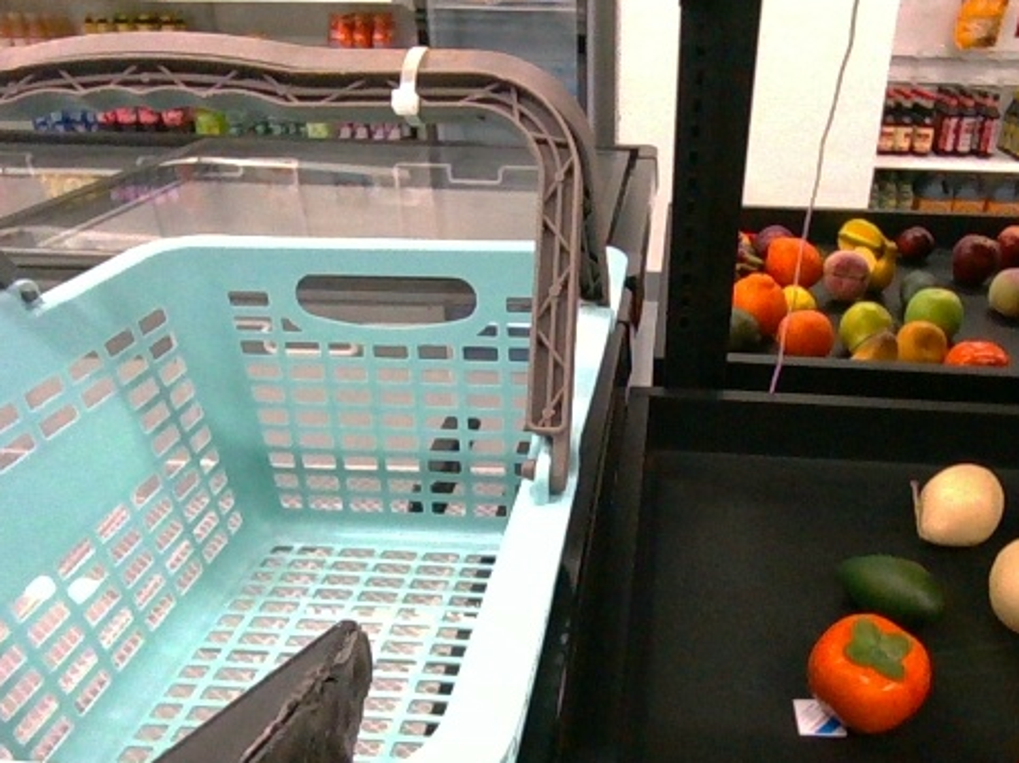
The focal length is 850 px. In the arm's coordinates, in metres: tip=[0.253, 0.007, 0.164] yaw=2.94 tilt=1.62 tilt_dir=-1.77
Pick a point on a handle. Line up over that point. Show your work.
Handle: at (149, 66)
Spot straight below the gripper: below the picture
Error right in the picture ≈ -0.163 m
Error up in the picture ≈ 0.220 m
Picture right, in the arm's axes = (cos(yaw), sin(yaw)) = (cos(2.94), sin(2.94)) = (-0.980, 0.200)
Picture up, in the arm's axes = (-sin(yaw), cos(yaw)) = (-0.200, -0.980)
Move = error right · picture right + error up · picture up = -0.163 · (-0.980, 0.200) + 0.220 · (-0.200, -0.980) = (0.116, -0.248) m
New position = tip + move = (0.253, 0.007) + (0.116, -0.248) = (0.369, -0.241) m
Length of the move = √(0.116² + (-0.248)²) = 0.274 m
Already lined up (within 0.02 m)? 0.274 ≥ 0.02, so no
